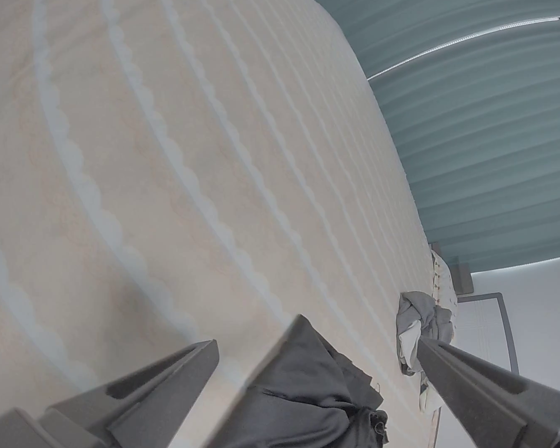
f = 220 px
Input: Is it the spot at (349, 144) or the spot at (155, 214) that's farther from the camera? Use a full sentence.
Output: Out of the spot at (349, 144) and the spot at (155, 214), the one further from the camera is the spot at (349, 144).
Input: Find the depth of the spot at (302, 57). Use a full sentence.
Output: From the lens, the spot at (302, 57) is about 16.7 inches away.
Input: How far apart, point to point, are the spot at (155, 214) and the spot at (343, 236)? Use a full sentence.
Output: The segment joining the spot at (155, 214) and the spot at (343, 236) has a length of 11.3 inches.
